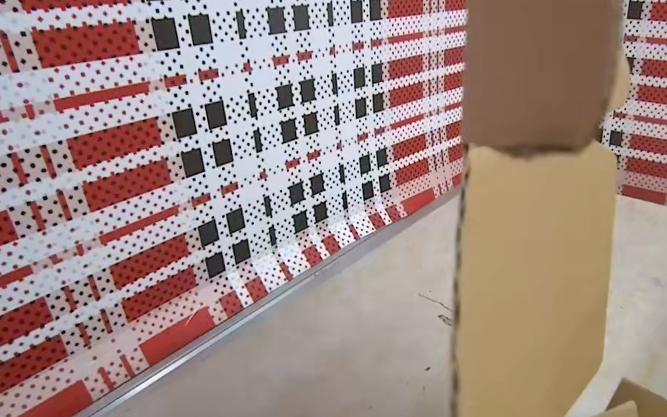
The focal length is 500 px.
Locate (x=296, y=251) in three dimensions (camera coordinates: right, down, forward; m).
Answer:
(-0.036, 0.049, 0.617)

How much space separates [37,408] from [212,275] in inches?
6.51

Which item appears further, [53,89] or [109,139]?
[109,139]

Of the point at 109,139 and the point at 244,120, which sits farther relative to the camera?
the point at 244,120

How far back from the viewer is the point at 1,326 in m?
0.43

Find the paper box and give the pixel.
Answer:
(531, 289)

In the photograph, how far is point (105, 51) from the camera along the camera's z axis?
43.2 cm

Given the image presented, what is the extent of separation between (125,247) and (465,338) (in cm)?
45.1

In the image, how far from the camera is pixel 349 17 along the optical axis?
587 mm

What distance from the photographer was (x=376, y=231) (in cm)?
67.2

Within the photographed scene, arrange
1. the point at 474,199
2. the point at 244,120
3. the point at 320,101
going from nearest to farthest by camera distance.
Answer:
the point at 474,199 < the point at 244,120 < the point at 320,101

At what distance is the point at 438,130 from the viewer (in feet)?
2.44

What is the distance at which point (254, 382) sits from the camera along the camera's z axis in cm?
43.1

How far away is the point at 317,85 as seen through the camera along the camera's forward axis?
0.58 meters

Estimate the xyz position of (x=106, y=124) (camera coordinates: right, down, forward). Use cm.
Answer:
(-16.1, -5.6, 44.6)

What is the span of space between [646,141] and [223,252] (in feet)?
1.95

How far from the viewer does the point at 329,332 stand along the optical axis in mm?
472

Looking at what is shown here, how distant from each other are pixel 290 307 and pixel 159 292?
115 mm
